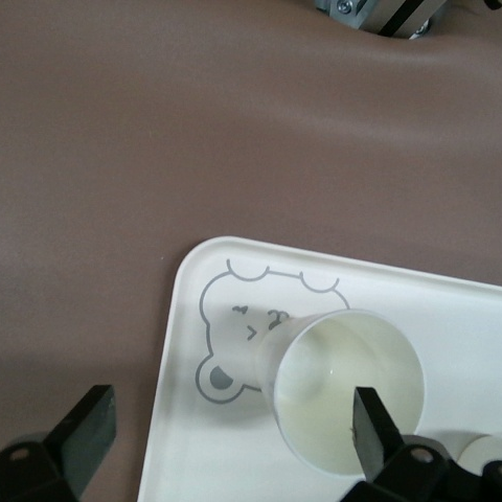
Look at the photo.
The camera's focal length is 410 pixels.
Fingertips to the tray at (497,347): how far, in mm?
The tray at (497,347) is 233 mm away.
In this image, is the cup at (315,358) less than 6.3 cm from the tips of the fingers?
no
